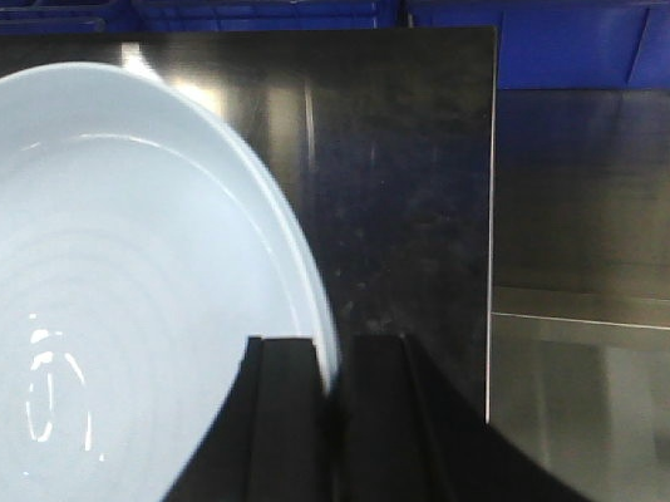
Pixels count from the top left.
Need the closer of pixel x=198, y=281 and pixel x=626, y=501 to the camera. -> pixel x=198, y=281
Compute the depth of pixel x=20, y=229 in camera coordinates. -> 0.181 m
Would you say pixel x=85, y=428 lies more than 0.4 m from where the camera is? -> no
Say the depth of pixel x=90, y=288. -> 0.174 m
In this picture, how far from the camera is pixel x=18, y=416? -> 0.175 m
